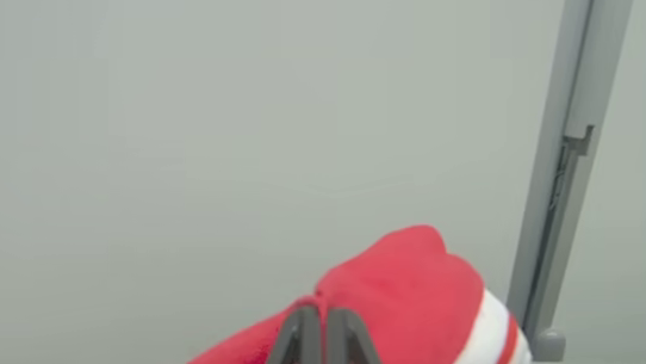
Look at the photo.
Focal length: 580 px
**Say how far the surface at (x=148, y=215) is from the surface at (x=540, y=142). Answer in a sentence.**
Taking depth into account, the surface at (x=148, y=215) and the surface at (x=540, y=142) are 47.6 cm apart.

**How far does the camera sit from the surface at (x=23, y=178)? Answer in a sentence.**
The surface at (x=23, y=178) has a depth from the camera of 70.6 cm.

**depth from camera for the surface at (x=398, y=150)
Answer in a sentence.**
The surface at (x=398, y=150) lies at roughly 69.9 cm from the camera.

